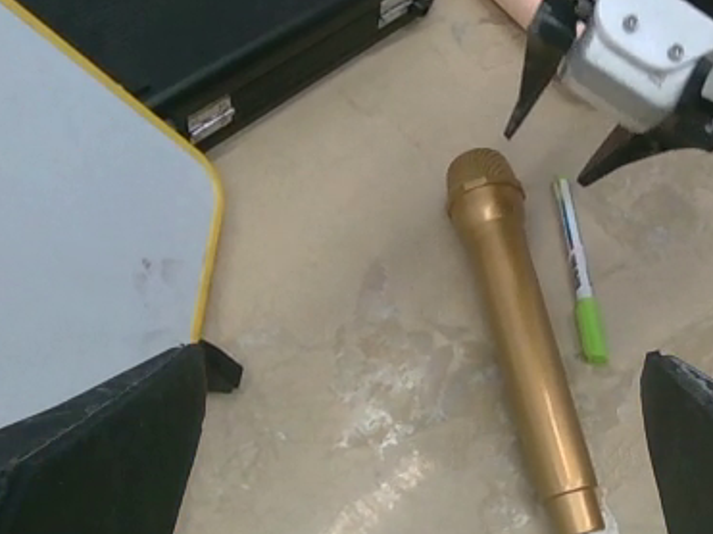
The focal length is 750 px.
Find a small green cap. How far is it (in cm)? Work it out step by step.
Pixel: (590, 325)
Edges: (584, 298), (597, 364)
Size in pixels = √((597 - 584)² + (364 - 298)²) = 67 px
Real size ≈ 4.1 cm
Depth = focal length × real size / size in pixels = 750 × 4.1 / 67 = 45.9 cm
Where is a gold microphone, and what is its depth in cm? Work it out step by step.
Pixel: (483, 187)
Edges: (470, 153), (588, 532)
Size in pixels = √((588 - 470)² + (532 - 153)²) = 397 px
Real size ≈ 22.4 cm
Depth = focal length × real size / size in pixels = 750 × 22.4 / 397 = 42.3 cm
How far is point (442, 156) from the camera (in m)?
0.514
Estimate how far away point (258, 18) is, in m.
0.471
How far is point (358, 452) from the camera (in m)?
0.387
